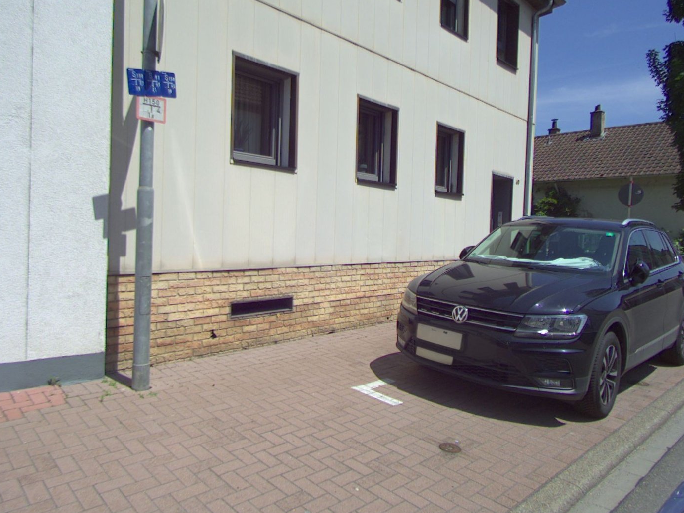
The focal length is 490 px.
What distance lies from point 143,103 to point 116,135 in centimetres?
52

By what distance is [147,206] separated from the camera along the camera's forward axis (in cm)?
445

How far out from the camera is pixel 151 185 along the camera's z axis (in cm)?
445

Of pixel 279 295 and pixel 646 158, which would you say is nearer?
pixel 279 295

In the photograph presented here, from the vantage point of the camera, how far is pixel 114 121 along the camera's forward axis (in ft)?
13.5

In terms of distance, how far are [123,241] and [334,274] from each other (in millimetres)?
2869

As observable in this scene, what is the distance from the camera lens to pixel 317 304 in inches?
245

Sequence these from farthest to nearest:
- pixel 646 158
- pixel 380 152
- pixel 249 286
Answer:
pixel 646 158
pixel 380 152
pixel 249 286

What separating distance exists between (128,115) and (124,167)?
46 cm

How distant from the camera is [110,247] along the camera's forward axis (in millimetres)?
4215

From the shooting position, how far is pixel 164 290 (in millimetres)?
4604

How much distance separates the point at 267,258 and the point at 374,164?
2696 mm

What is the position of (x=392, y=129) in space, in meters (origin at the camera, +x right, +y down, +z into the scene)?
(0.74, -1.83, 7.37)

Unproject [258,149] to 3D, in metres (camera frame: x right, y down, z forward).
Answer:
(-1.06, -1.31, 6.14)

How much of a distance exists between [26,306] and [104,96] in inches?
70.3

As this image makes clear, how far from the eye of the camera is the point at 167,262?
15.2ft

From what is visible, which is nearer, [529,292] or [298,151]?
[529,292]

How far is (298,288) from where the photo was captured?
5.95m

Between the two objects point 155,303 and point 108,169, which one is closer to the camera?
point 108,169

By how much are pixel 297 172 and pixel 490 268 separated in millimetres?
2449

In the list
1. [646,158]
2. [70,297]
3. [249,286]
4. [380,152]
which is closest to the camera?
[70,297]

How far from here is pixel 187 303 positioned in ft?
15.7

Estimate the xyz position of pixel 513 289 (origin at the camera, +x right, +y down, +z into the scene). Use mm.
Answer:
(1375, 257, 4109)
